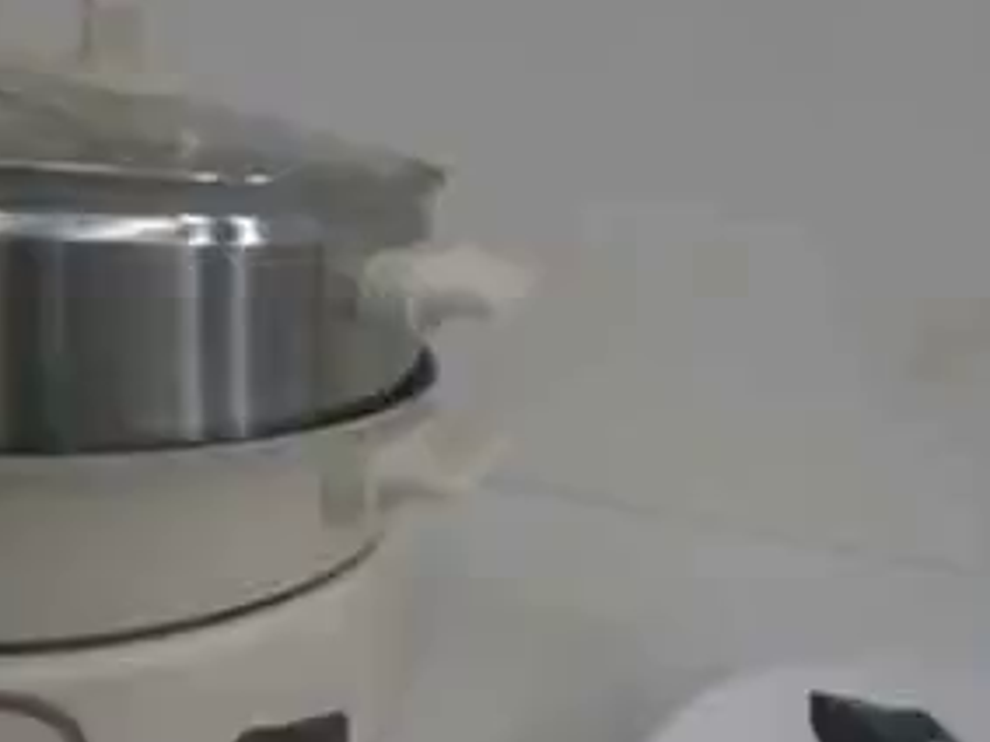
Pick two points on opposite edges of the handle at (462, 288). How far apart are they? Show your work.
Actual size ~ 5.3 cm
Edge pixels: (362, 288), (529, 288)
Size in the image = 529 - 362 = 167 px
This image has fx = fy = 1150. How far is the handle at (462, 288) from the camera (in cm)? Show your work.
Distance = focal length * actual size / size in the image = 1150 * 5.3 / 167 = 36.5 cm
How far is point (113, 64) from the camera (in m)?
0.373
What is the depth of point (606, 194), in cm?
71.0
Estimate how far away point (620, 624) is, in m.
0.588
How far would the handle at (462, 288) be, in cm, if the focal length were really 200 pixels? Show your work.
Distance = focal length * actual size / size in the image = 200 * 5.3 / 167 = 6.3 cm
